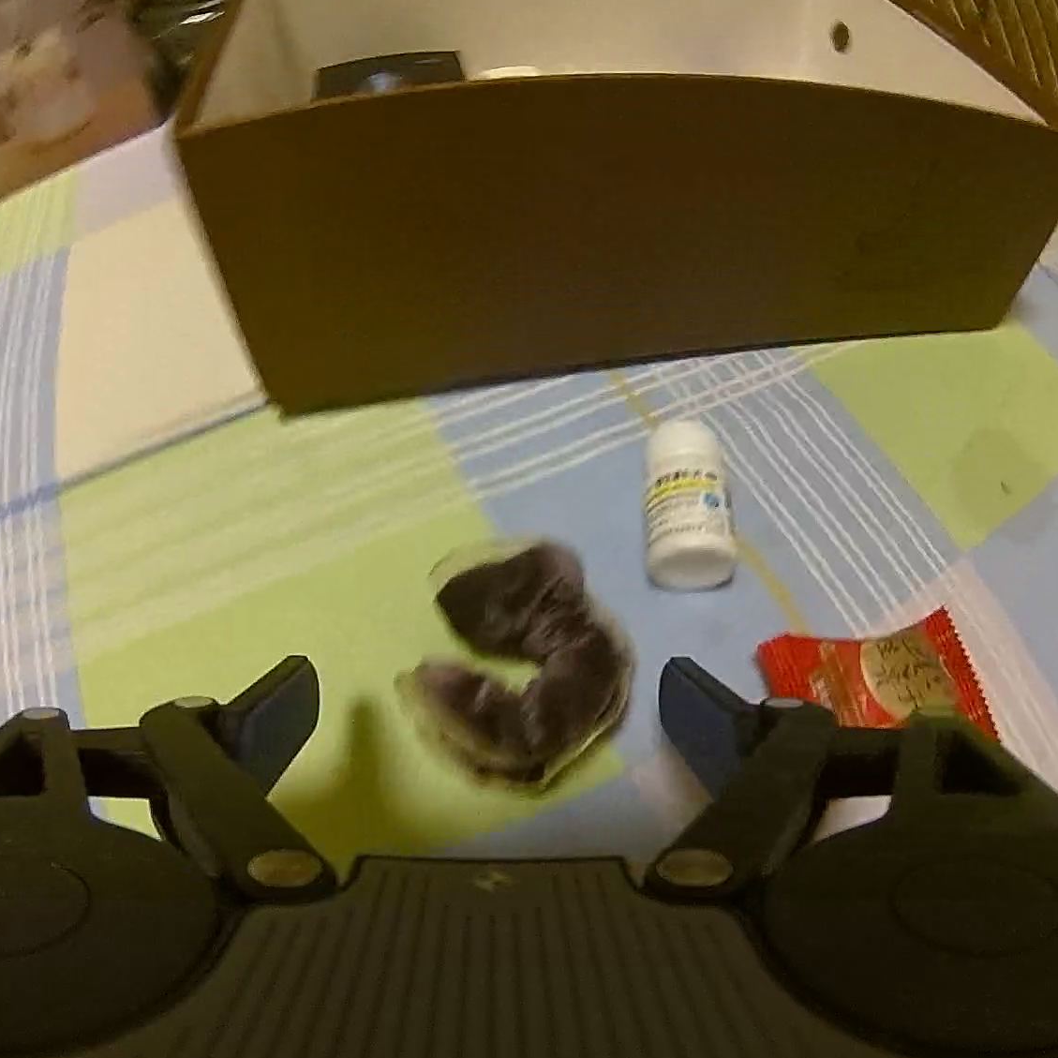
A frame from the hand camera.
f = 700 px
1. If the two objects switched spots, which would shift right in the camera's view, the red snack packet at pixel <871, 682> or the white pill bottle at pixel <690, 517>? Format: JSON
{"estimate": "the white pill bottle"}
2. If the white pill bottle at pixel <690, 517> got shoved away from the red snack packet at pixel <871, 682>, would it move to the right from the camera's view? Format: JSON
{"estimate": "no"}
